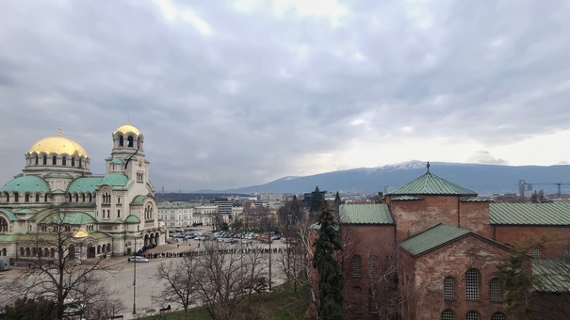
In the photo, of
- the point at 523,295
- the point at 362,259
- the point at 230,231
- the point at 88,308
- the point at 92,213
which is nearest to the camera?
the point at 523,295

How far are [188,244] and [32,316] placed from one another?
126 ft

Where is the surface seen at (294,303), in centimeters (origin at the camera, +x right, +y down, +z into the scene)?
(66, 1006, 2207)

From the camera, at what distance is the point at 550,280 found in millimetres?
11873

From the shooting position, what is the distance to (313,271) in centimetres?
1927

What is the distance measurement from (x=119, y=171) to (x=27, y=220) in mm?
11892

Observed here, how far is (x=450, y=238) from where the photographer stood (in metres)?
14.2

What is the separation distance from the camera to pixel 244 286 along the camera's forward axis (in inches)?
800

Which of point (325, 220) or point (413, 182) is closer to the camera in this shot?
point (325, 220)

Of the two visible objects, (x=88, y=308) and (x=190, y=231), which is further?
(x=190, y=231)

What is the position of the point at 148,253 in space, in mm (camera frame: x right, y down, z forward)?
(-17991, 12496, 42398)

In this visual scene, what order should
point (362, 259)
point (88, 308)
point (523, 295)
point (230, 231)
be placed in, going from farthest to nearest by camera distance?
point (230, 231)
point (362, 259)
point (88, 308)
point (523, 295)

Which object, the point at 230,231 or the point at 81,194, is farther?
the point at 230,231

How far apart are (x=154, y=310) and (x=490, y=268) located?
20619 mm

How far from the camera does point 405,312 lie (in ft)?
49.8

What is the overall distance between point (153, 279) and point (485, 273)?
2770 cm

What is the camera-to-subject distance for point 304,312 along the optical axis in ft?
69.9

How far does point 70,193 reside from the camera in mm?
45558

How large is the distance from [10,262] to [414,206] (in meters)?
43.0

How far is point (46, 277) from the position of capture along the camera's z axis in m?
27.4

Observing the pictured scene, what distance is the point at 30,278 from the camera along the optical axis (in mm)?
28162

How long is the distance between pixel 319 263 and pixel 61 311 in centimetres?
1229

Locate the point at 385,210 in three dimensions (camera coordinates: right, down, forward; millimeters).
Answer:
(6239, 3203, 20241)
